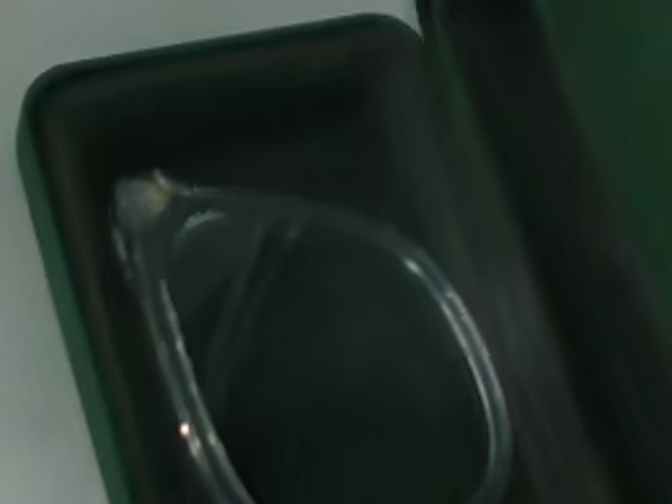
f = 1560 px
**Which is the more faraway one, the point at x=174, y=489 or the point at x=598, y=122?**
the point at x=174, y=489

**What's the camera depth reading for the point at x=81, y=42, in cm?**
25.6 cm

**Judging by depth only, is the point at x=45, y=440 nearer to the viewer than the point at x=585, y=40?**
no

